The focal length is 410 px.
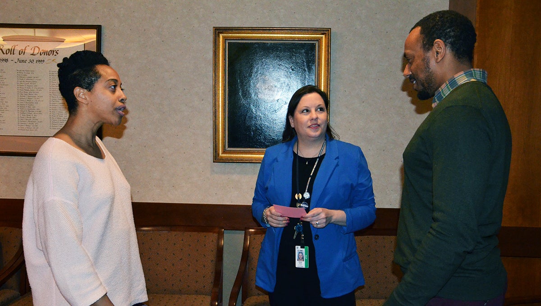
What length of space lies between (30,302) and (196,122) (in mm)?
1924

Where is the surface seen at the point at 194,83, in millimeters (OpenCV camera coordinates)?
(-671, -615, 3633)

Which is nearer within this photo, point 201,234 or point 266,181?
point 266,181

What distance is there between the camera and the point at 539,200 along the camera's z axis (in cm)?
309

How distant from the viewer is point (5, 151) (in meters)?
3.71

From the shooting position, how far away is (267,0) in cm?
354

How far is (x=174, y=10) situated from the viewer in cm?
359

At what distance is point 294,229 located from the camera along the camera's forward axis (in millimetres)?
2566

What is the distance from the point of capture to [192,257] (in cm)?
341

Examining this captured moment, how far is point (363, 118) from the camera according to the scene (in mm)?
3602

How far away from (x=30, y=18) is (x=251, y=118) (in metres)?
2.16

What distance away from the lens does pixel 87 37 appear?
11.9ft

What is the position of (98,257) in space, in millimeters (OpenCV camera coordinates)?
(-747, 455, 1786)

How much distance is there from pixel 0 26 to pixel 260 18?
230 centimetres

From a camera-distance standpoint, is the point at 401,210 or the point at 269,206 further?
the point at 269,206

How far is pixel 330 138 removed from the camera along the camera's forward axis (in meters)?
2.79

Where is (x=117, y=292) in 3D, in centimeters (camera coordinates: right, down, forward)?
(-69, 63, 185)

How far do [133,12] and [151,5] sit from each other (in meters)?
0.18

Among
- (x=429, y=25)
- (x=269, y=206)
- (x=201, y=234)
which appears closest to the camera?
(x=429, y=25)

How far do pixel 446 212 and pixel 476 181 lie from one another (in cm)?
14

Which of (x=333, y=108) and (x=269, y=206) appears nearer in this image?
(x=269, y=206)

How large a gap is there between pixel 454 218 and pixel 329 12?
262cm

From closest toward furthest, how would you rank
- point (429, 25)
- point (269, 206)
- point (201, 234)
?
1. point (429, 25)
2. point (269, 206)
3. point (201, 234)
